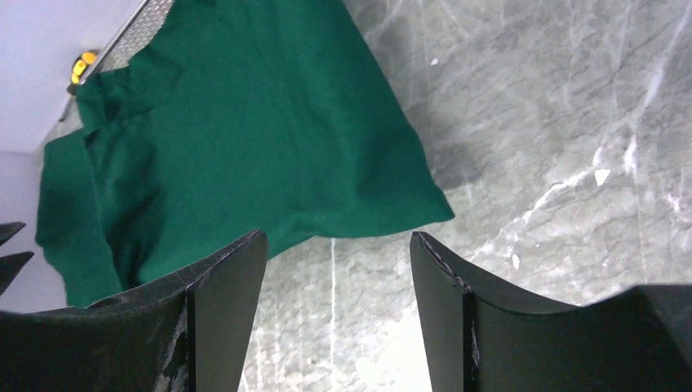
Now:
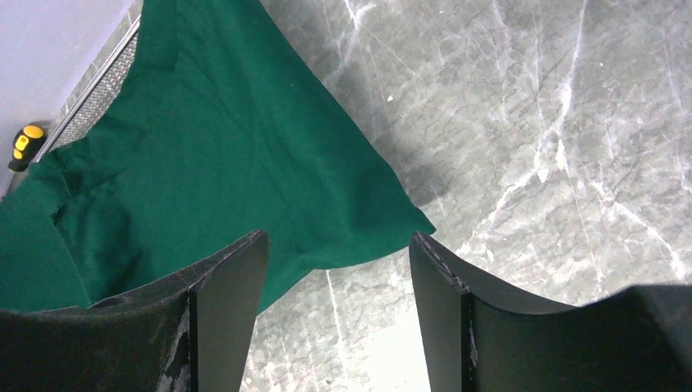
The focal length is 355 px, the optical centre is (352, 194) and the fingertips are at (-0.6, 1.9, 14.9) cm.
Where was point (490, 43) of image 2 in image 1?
[567, 6]
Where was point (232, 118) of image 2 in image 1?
[261, 61]
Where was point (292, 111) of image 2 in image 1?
[317, 52]
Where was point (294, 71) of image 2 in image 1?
[328, 11]
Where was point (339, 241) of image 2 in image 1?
[341, 204]
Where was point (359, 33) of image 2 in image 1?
out of view
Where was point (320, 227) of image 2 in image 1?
[324, 186]
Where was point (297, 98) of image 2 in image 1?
[325, 39]
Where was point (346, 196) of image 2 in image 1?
[358, 156]
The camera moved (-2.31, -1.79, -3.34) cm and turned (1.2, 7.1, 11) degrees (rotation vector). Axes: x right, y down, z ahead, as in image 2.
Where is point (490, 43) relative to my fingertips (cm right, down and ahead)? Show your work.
In image 1: (567, 6)
Lens distortion: small
With the camera's turn undone = (567, 6) rotated by (-1.2, -7.1, -11) degrees = (474, -5)
Disparity in y = -5 − 43 = -48 px
Pixels from centre = -5 − 194 = -199 px
Depth = (focal length × move down − pixels from centre × move ahead) / disparity = (355 × (-1.79) − (-199) × (-3.34)) / (-48) = (-635.45 − 664.66) / (-48) = -1300.11 / (-48) = 27.1 cm
Right of the camera ≈ 10.7 cm
Down from the camera ≈ -11.6 cm
From the fingertips = (right, down, depth) − fingertips = (10.7, -11.6, 27.1) − (-0.6, 1.9, 14.9) = (11.3, -13.5, 12.2) cm
Between the fingers? no
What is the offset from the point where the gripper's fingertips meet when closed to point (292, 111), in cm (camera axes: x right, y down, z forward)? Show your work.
In image 1: (317, 52)
Lens distortion: small
With the camera's turn undone = (317, 52) rotated by (-1.2, -7.1, -11) degrees = (246, 71)
Disparity in x = 246 − 292 = -46 px
Pixels from centre = 246 − 352 = -106 px
Depth = (focal length × move right − pixels from centre × move ahead) / disparity = (355 × (-2.31) − (-106) × (-3.34)) / (-46) = (-820.05 − 354.04) / (-46) = -1174.09 / (-46) = 25.5 cm
Right of the camera = (x − centre x) × depth / focal length = (292 − 352) × 25.5 / 355 = -4.3 cm
Down from the camera = (y − centre y) × depth / focal length = (111 − 194) × 25.5 / 355 = -6.0 cm
From the fingertips = (right, down, depth) − fingertips = (-4.3, -6.0, 25.5) − (-0.6, 1.9, 14.9) = (-3.7, -7.9, 10.6) cm
Between the fingers? no
